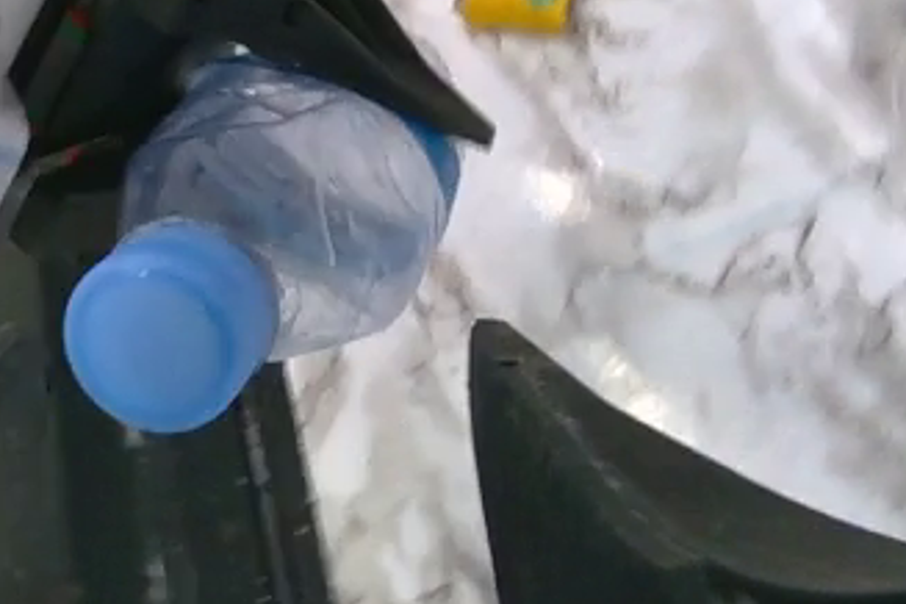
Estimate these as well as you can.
Prompt: Check whether the width of the plain blue cap at [173, 317] is under 7.3cm.
Response: yes

Prompt: Is it the bottle at [283, 206] or the plain blue cap at [173, 317] that's farther from the camera?
Response: bottle

